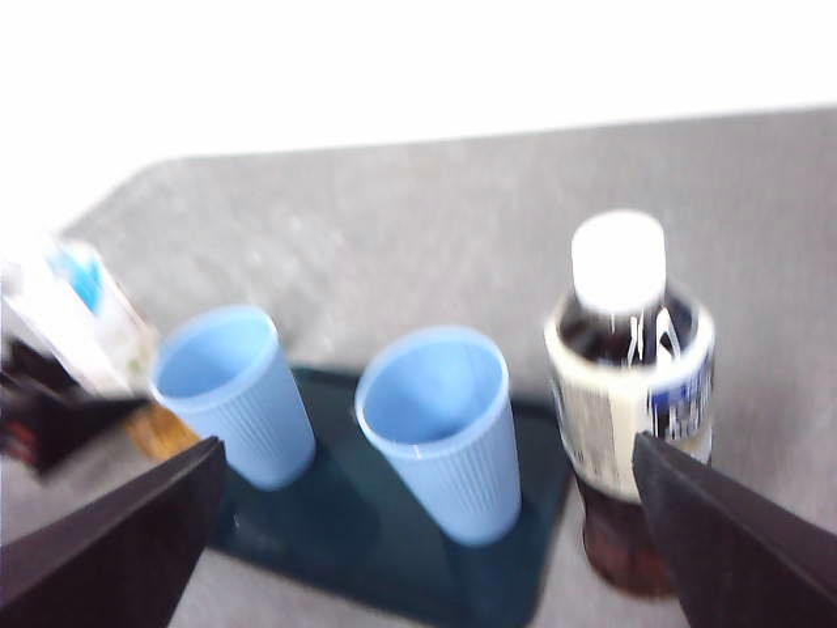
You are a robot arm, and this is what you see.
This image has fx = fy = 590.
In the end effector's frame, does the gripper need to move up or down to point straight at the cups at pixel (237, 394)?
Move the gripper down.
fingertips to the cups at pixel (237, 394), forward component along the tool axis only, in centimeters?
20.6 cm or so.
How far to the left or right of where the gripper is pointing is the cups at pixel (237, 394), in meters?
Something like 0.114 m left.
